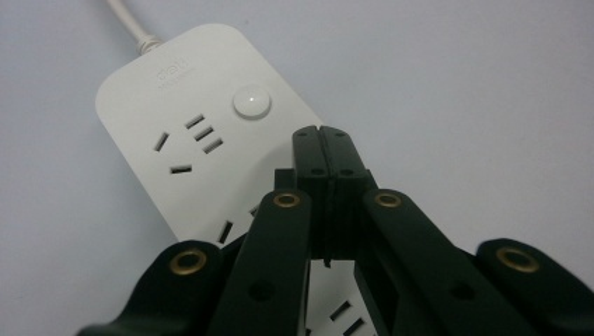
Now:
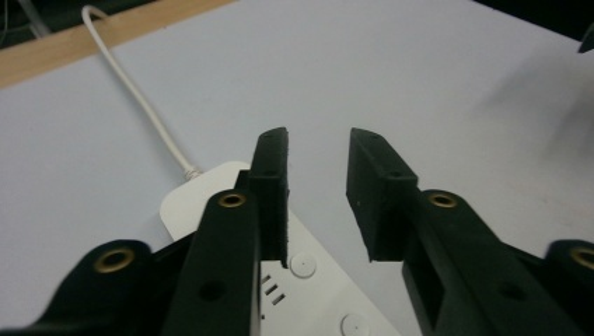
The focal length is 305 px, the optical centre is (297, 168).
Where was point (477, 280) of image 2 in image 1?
on the gripper
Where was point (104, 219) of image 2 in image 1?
[37, 121]
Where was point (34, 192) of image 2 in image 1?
out of view
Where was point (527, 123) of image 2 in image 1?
out of view
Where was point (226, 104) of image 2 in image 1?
out of view
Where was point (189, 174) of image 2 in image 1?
[146, 47]
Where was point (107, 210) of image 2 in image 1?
[40, 109]
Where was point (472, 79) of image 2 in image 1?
out of view
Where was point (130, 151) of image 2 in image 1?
[68, 24]
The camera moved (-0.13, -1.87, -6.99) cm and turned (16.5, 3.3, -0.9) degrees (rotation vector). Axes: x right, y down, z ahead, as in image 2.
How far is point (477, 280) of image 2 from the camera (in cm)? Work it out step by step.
Same point in image 1: it moves with the camera, so can't triangulate
Depth by eye ≈ 5.2 cm
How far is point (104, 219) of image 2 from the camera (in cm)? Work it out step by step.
Same point in image 1: (37, 121)
Lens distortion: small
With the camera's turn undone = (37, 121) rotated by (-16.5, -3.3, 0.9) degrees = (7, 205)
Disparity in x = 7 - 104 = -97 px
Pixels from centre = 7 - 297 = -290 px
Depth = (focal length · move right - pixels from centre · move ahead) / disparity = (305 · (-0.13) - (-290) · (-6.99)) / (-97) = (-39.65 - 2027.1) / (-97) = -2066.75 / (-97) = 21.3 cm
